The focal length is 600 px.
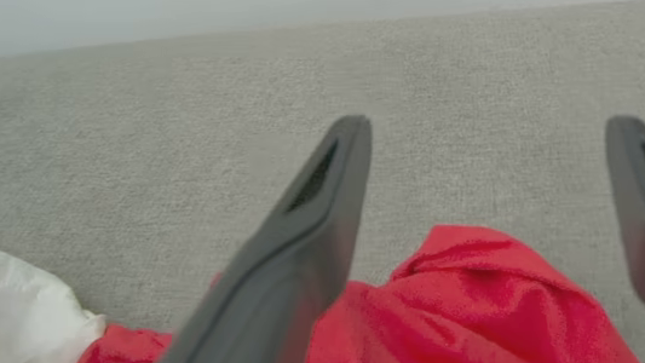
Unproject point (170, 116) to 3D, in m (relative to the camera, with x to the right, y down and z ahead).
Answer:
(-0.099, -0.045, 0.430)

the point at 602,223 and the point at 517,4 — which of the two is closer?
the point at 602,223

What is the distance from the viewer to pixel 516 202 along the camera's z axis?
0.952 feet

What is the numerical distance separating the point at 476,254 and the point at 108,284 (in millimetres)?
184

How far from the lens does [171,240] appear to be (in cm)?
33.7

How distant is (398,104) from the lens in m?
0.376

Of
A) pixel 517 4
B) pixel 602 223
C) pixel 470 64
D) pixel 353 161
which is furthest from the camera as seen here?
pixel 517 4

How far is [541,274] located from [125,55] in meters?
0.425

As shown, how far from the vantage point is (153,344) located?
265 mm

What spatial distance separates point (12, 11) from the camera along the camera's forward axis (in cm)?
78.2

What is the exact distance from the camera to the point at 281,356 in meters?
0.077

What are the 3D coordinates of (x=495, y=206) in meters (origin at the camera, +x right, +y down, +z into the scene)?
(0.086, 0.013, 0.291)

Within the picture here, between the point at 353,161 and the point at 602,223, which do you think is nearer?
the point at 353,161

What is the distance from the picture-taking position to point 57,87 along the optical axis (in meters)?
0.510

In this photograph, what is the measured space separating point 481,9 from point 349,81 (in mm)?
301

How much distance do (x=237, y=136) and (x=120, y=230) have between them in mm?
84

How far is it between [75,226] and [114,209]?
20 mm

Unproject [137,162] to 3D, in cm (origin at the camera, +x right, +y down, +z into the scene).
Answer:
(-10.8, -1.3, 39.5)

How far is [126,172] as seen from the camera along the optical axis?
0.390m

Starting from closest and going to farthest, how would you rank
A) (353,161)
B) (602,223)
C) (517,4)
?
(353,161) → (602,223) → (517,4)

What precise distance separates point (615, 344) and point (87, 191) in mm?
302

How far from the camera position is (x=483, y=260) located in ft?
0.756

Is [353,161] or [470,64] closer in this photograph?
[353,161]
